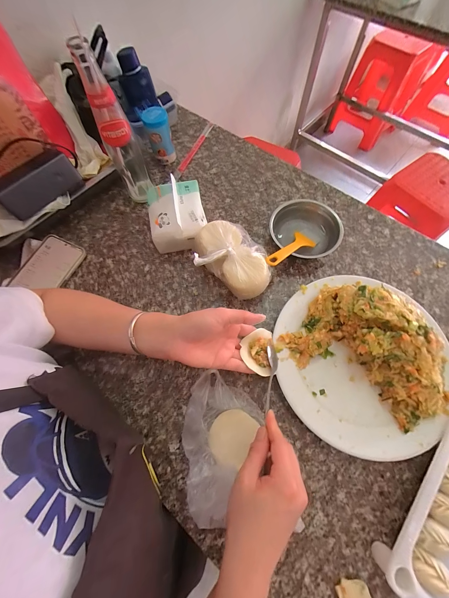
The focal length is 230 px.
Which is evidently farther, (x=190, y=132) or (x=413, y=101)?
(x=413, y=101)

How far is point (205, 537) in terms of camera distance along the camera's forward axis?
275 millimetres

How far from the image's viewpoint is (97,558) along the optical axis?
0.566 feet

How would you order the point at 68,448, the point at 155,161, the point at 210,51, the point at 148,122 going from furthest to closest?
the point at 210,51 > the point at 155,161 > the point at 148,122 > the point at 68,448

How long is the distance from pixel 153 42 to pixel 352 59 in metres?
1.42

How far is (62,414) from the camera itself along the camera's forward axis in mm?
224

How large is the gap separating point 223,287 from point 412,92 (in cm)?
233.0

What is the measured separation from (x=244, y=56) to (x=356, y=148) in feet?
4.03

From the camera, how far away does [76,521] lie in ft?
0.60

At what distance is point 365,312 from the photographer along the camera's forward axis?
0.29m

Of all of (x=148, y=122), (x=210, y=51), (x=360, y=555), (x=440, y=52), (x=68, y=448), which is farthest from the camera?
(x=440, y=52)

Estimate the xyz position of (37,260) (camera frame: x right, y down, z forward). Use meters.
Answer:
(-0.334, -0.069, 0.405)

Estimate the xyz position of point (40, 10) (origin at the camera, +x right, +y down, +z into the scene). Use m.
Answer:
(-0.367, -0.575, 0.453)

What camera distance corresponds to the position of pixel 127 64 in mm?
509

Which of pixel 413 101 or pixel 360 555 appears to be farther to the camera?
pixel 413 101

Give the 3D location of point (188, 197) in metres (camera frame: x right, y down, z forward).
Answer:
(-0.064, -0.177, 0.397)

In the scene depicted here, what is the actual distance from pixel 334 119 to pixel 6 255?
6.478 ft

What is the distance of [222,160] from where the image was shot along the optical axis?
510 mm

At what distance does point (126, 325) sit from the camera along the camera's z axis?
28.2 centimetres

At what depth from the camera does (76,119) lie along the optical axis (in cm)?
43.7

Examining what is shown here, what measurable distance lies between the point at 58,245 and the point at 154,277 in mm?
196

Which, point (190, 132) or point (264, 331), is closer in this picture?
point (264, 331)

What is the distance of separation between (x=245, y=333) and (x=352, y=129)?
1.91m
